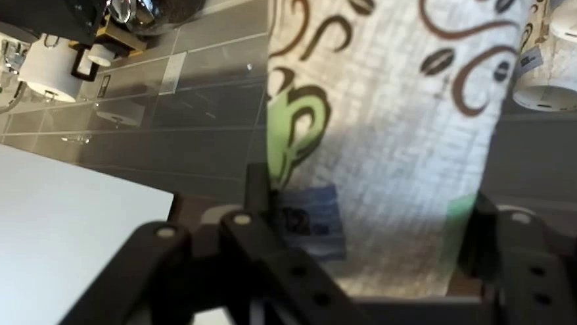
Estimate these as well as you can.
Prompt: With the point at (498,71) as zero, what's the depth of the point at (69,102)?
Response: around 160.5 centimetres

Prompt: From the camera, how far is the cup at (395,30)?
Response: around 10.8 centimetres

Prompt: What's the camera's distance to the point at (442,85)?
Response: around 11.2 centimetres

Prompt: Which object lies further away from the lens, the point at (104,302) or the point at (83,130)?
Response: the point at (83,130)

